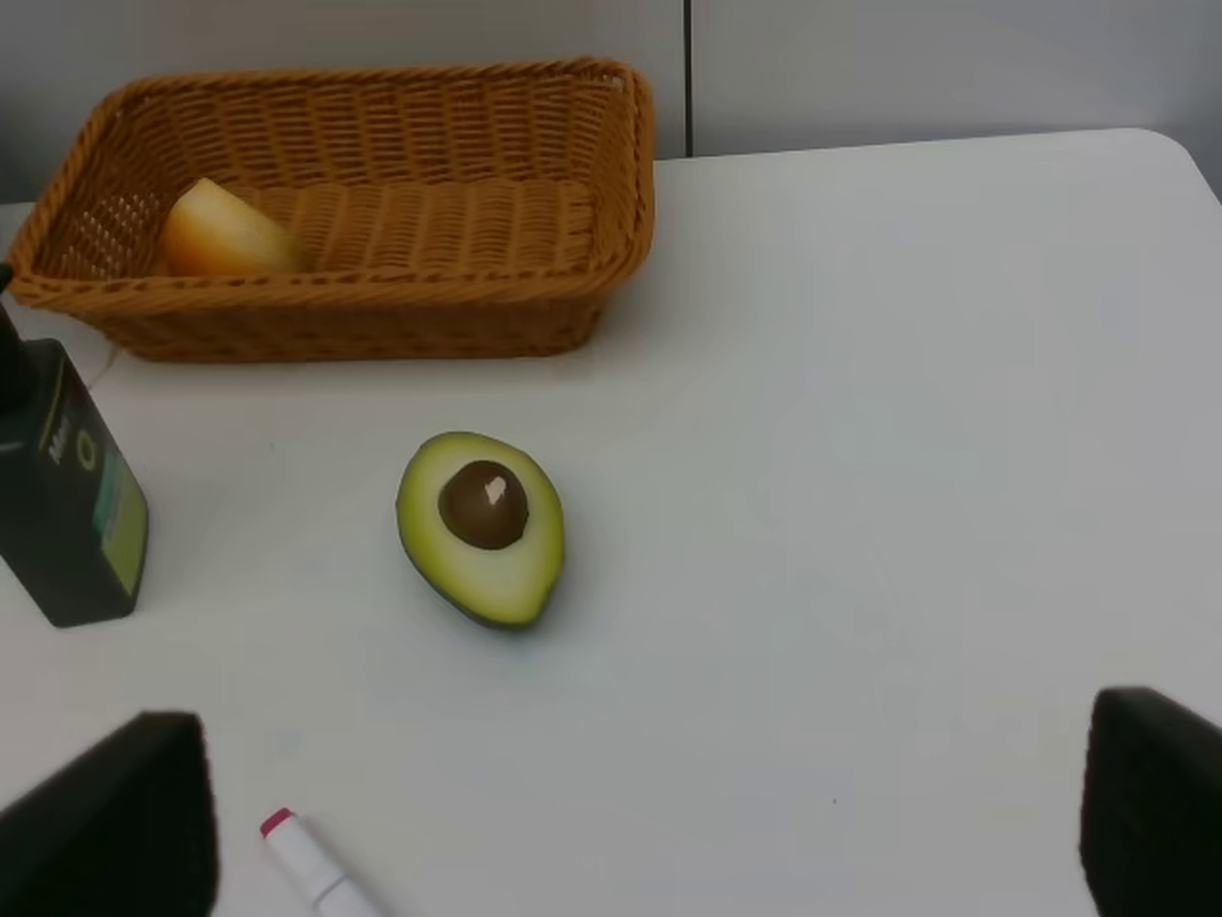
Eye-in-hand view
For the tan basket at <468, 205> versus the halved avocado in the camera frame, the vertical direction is up.
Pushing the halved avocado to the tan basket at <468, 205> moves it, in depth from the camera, farther
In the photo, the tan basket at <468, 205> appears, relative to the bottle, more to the right.
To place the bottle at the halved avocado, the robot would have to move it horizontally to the right in the image.
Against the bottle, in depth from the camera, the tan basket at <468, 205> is farther.
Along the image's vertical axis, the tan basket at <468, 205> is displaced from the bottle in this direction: up.
